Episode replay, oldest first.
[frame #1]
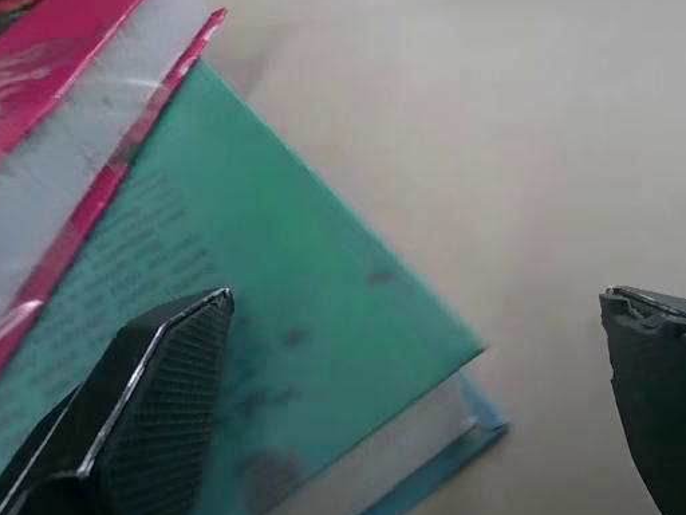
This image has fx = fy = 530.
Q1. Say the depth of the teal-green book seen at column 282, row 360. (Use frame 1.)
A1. 9.5 cm.

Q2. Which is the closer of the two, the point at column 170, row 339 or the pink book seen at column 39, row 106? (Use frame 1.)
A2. The point at column 170, row 339.

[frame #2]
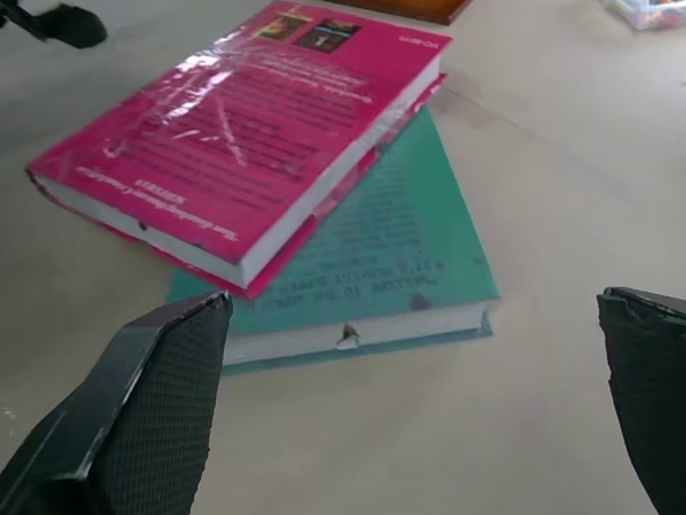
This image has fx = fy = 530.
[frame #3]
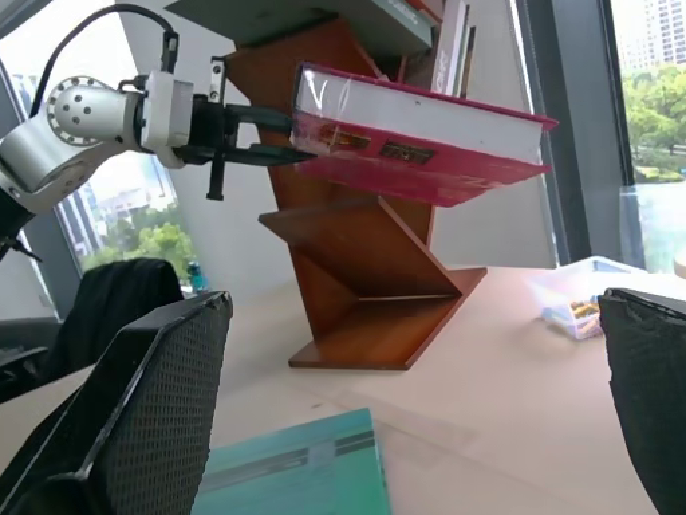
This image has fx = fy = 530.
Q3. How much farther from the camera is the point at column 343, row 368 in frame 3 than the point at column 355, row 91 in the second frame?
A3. 23.4 cm.

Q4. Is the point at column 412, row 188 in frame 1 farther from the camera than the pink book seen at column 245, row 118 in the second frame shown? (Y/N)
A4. N.

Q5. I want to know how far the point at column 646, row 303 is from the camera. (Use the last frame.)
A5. 8.3 cm.

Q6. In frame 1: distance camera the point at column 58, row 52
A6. 16.2 cm.

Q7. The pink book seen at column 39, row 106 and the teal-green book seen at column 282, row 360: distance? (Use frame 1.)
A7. 9.7 cm.

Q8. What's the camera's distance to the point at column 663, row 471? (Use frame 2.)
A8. 7.5 cm.

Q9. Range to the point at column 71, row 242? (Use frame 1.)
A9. 13.7 cm.

